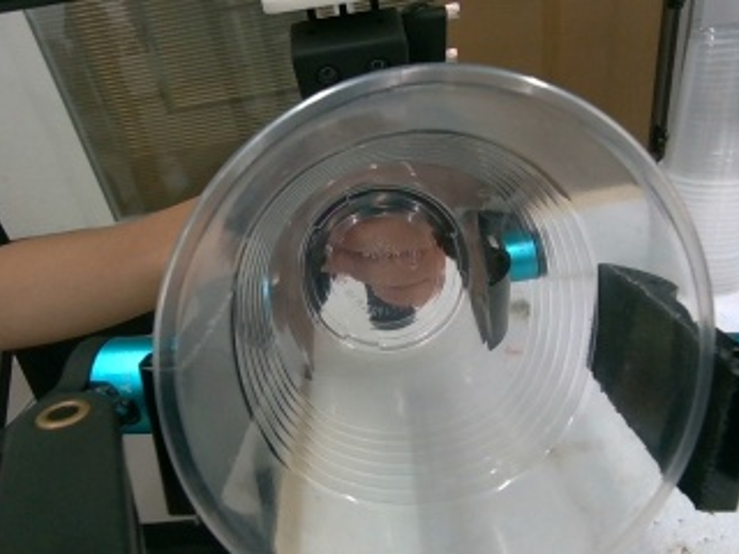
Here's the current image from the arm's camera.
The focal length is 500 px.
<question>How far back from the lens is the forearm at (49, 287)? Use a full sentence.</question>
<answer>Looking through the camera, the forearm at (49, 287) is about 0.4 m away.</answer>
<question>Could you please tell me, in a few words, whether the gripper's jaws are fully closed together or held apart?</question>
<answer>Held apart, around a cup</answer>
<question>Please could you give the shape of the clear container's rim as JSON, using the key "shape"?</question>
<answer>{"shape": "round"}</answer>
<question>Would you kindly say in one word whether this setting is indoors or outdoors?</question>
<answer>Indoors</answer>
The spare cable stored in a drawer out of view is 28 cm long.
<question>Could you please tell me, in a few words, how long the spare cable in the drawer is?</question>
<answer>28 cm long</answer>
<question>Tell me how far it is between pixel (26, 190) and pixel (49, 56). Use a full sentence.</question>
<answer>The distance separating pixel (26, 190) and pixel (49, 56) is roughly 0.6 m.</answer>
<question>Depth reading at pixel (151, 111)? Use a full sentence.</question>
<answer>Seen from the camera, pixel (151, 111) lies at a depth of 2.3 m.</answer>
